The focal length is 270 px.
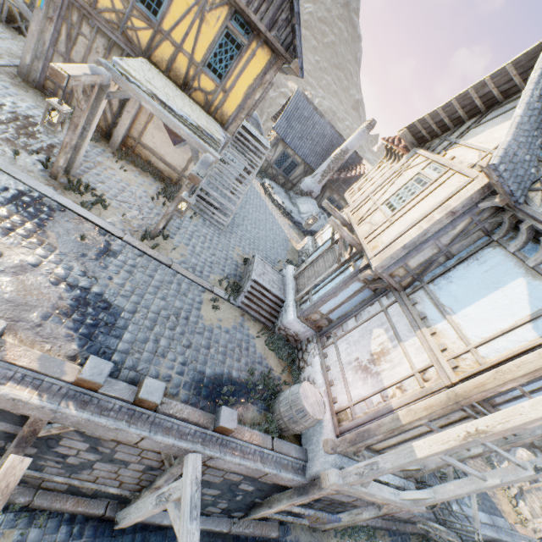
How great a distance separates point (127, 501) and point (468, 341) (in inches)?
324

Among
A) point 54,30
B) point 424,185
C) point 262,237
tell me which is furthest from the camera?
point 262,237

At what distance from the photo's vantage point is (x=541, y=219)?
5.05 m

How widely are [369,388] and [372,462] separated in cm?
157

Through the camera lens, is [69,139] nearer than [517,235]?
No

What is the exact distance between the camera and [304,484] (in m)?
6.37

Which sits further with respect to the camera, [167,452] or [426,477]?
[426,477]

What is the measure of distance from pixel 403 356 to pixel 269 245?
869 cm

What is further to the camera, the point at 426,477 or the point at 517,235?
the point at 426,477

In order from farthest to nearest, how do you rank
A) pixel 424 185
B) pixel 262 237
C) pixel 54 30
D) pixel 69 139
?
1. pixel 262 237
2. pixel 54 30
3. pixel 424 185
4. pixel 69 139

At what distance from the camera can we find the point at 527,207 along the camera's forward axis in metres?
5.38

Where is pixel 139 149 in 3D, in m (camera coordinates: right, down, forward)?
(-4.87, -4.49, 10.02)

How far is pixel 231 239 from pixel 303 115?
47.0 ft

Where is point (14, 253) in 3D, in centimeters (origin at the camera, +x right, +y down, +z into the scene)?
(-490, -33, 519)

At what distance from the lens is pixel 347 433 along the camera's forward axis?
6.43 m

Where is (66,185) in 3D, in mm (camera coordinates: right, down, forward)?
(-5224, -2174, 6922)

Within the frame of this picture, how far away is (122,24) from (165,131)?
291cm

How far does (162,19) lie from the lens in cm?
788

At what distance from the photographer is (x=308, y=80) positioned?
6994cm

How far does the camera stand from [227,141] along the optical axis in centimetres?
954

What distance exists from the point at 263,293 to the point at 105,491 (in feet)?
20.4

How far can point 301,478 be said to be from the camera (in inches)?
247

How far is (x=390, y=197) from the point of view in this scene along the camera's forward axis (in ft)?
27.7
